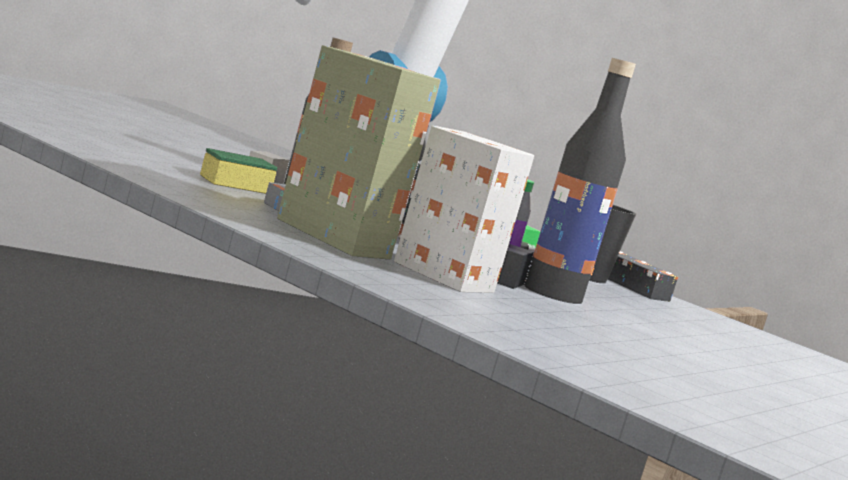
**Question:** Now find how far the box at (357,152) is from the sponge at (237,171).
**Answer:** roughly 0.9 ft

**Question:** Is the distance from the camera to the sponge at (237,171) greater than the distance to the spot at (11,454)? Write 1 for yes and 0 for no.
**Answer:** 0

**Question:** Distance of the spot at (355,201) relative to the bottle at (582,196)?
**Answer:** roughly 0.9 ft

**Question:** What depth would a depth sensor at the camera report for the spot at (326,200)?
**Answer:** roughly 4.5 ft

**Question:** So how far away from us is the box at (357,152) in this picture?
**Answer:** roughly 4.4 ft

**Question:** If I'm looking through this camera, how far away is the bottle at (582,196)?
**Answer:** roughly 4.6 ft

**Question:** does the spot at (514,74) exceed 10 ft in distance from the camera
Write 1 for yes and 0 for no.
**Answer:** 1

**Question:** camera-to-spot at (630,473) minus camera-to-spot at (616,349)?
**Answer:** roughly 7.3 ft

